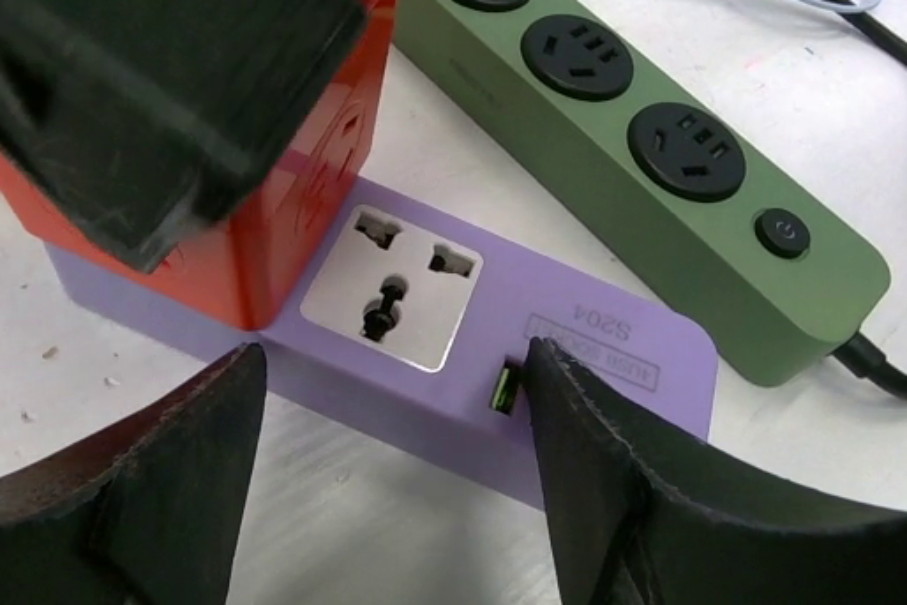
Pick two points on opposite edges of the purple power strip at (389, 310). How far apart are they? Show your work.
True size ≈ 5.5 cm
Endpoints: (342, 422), (433, 210)
Size in the image = √((433 − 342)² + (422 − 210)²) = 231 px
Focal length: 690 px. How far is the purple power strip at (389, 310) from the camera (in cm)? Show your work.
Depth = focal length × true size / size in the image = 690 × 5.5 / 231 = 16.4 cm
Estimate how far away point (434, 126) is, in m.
0.226
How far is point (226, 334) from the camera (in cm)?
15.3
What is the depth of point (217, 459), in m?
0.113
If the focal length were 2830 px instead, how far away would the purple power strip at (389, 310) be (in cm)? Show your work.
Depth = focal length × true size / size in the image = 2830 × 5.5 / 231 = 67.4 cm
